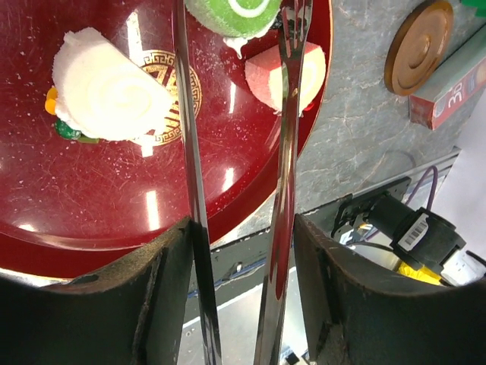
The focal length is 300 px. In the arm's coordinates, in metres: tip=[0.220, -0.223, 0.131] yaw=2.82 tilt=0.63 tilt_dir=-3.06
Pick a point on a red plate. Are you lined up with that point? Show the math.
Red plate: pixel (107, 195)
Spot straight below the gripper: (243, 222)
Offset right in the image ≈ -0.049 m
Offset up in the image ≈ -0.042 m, ignoring height (the point only appears above the landing spot because of the viewpoint)
Image right, in the arm's axes = (cos(yaw), sin(yaw)) = (cos(2.82), sin(2.82)) = (-0.949, 0.316)
Image up, in the arm's axes = (-sin(yaw), cos(yaw)) = (-0.316, -0.949)
Move = offset right × image right + offset up × image up = -0.049 × (-0.949, 0.316) + (-0.042) × (-0.316, -0.949) = (0.060, 0.024) m
New position = tip + move = (0.220, -0.223) + (0.060, 0.024) = (0.280, -0.199) m
Length of the move = √(0.060² + 0.024²) = 0.065 m
Lined up (within 0.02 m)? 0.065 ≥ 0.02, so no
